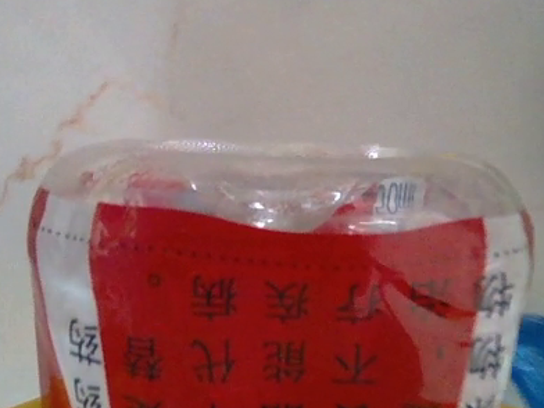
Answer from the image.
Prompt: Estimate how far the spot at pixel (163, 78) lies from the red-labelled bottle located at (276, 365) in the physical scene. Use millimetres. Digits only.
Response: 159

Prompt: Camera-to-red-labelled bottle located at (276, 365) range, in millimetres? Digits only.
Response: 55

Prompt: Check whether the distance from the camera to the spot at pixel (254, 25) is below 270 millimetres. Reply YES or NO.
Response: YES

